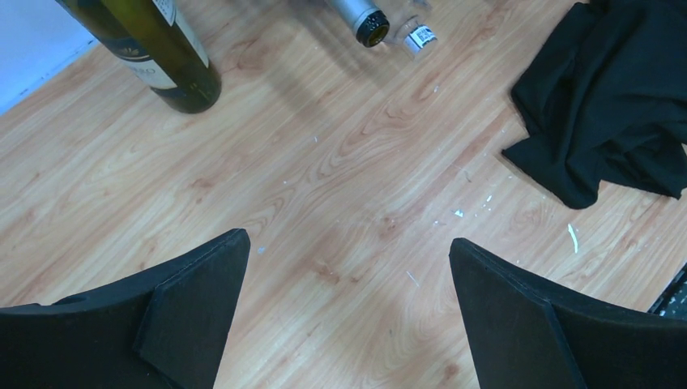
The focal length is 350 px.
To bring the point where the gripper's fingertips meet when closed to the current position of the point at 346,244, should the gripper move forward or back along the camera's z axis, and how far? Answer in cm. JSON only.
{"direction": "forward", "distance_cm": 25.2}

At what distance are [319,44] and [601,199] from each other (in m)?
0.398

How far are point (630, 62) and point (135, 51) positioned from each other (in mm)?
485

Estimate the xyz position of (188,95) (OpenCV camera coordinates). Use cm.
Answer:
(-18.1, -11.5, 38.9)

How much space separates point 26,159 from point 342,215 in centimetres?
38.7

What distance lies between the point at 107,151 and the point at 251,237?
0.208 m

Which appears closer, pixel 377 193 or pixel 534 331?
pixel 534 331

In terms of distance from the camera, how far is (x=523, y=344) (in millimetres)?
85

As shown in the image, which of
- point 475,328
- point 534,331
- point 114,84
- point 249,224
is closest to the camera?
point 534,331

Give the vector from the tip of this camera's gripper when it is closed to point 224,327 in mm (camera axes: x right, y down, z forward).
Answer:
(-44, 28, -25)

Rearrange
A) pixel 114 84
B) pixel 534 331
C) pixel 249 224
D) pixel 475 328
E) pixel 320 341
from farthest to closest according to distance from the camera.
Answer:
pixel 114 84 → pixel 249 224 → pixel 320 341 → pixel 475 328 → pixel 534 331

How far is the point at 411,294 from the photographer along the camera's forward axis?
0.391m

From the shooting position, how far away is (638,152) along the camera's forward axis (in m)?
0.398

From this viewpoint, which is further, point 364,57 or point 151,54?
point 364,57

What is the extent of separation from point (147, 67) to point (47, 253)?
25.2 cm

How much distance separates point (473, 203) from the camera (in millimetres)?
413

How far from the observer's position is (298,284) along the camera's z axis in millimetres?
392

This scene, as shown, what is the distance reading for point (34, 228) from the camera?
40.0cm

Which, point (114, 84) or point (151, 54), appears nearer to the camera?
point (151, 54)

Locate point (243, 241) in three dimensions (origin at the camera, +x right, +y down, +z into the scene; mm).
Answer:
(-45, 18, 147)

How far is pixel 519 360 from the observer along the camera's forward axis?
3.44 inches

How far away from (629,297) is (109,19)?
1.894 feet

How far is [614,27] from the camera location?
383mm

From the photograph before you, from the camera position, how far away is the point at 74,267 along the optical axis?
39.2cm

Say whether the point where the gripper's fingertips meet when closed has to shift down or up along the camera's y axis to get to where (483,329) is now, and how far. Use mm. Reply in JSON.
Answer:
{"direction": "down", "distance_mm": 24}

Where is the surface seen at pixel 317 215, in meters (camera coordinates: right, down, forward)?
(-0.037, 0.021, 0.408)

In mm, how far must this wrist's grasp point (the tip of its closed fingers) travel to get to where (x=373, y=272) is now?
256
